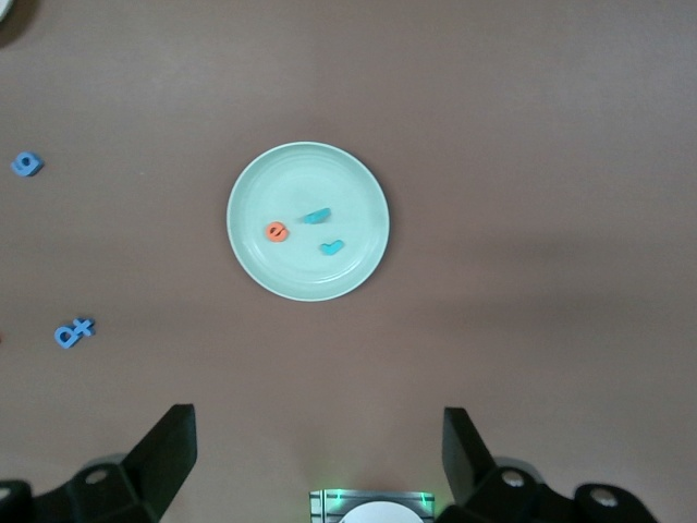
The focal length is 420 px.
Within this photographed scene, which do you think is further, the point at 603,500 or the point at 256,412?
the point at 256,412

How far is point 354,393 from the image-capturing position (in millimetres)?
607

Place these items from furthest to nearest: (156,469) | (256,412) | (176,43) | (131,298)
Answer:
1. (256,412)
2. (131,298)
3. (176,43)
4. (156,469)

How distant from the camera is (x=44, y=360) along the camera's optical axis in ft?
2.021

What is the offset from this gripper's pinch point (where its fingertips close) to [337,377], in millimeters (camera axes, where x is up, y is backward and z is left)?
(-103, -437, 9)

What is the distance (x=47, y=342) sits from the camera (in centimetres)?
60.7

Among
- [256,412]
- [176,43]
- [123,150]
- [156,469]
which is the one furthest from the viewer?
[256,412]

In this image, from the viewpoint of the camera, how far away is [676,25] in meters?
0.458

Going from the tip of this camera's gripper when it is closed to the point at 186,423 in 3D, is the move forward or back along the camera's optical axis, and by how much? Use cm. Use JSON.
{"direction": "back", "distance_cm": 2.2}

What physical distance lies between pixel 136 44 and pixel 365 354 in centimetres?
48.0

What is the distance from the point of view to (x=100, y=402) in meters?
0.633

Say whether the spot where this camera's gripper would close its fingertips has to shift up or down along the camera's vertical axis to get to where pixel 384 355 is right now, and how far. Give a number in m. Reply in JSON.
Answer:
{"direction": "down", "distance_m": 0.069}

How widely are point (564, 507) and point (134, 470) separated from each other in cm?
11.1

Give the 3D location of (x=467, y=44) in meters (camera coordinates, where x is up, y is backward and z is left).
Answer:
(0.247, -0.472, -0.131)

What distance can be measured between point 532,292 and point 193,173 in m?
0.461

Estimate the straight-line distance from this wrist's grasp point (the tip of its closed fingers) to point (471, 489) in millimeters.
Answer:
66

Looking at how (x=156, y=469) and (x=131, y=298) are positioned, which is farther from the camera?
(x=131, y=298)

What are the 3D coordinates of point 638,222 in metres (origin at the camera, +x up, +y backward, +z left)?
(0.050, -0.518, -0.356)

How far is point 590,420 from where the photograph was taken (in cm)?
60.0

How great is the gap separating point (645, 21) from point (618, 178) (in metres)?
0.169

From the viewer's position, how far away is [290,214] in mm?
532

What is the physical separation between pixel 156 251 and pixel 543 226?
0.503m

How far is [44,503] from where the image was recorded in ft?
0.338

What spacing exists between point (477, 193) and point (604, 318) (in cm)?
24.4

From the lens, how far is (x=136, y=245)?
558mm

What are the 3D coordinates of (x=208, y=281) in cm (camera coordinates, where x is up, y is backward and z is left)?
(-2.5, -56.9, 19.3)

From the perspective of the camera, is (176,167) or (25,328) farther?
(25,328)
